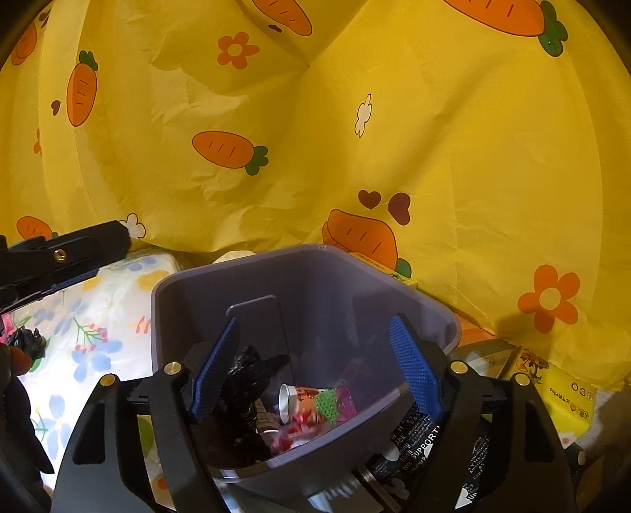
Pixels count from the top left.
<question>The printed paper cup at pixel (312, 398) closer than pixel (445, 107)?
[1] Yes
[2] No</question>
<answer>[2]</answer>
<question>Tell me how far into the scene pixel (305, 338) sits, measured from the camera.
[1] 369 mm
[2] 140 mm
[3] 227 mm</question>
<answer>[1]</answer>
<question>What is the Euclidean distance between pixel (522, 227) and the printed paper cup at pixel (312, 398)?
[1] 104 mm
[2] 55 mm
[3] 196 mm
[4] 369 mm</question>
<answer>[4]</answer>
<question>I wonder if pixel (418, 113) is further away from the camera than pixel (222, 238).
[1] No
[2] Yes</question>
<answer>[1]</answer>
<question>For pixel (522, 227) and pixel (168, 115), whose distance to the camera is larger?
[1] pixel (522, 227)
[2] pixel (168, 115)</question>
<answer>[2]</answer>
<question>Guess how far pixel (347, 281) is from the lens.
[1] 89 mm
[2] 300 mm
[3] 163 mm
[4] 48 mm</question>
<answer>[2]</answer>
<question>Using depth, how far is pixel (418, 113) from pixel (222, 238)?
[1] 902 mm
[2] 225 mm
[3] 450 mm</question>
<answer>[3]</answer>
